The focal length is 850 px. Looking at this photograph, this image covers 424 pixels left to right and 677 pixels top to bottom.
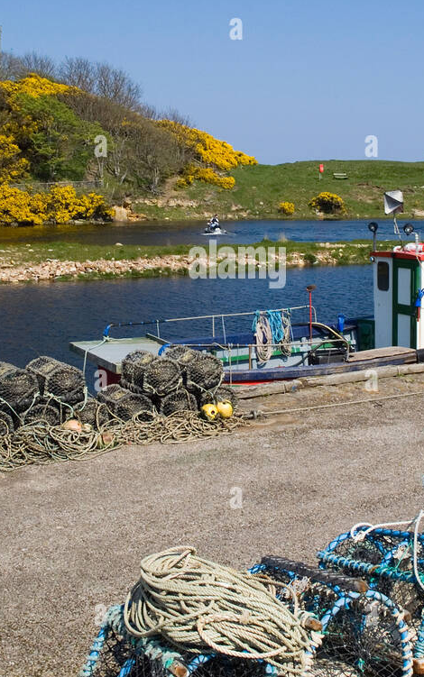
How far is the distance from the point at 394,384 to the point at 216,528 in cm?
756

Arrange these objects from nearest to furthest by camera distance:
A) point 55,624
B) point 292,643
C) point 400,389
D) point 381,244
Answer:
point 292,643 → point 55,624 → point 400,389 → point 381,244

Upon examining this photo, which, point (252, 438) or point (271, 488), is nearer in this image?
point (271, 488)

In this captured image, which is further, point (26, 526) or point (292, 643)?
point (26, 526)

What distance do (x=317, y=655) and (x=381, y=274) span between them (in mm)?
13277

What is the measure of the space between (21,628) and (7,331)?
2191 centimetres

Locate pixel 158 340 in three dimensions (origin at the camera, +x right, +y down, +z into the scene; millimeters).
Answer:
(-1065, 30, 16942)

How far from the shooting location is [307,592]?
18.6 feet

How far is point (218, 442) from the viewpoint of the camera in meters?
12.2

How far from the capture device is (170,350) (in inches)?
512

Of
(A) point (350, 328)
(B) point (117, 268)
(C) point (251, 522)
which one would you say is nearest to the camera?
(C) point (251, 522)

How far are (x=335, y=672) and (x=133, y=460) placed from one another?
6492 mm

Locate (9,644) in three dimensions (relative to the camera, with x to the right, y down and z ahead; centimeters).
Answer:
(-156, 235, 669)

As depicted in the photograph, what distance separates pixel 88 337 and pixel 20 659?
68.9 feet

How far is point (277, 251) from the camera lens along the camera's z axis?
165ft

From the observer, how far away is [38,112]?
68.1 meters

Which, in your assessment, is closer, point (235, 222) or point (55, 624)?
point (55, 624)

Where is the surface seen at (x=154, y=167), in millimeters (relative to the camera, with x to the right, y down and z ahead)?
(-5205, -15597, 76836)

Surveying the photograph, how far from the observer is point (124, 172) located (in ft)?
245

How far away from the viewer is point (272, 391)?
1499 cm

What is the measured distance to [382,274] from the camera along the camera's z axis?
17.7 m

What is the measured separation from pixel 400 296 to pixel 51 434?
29.5ft

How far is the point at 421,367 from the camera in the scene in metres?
16.4
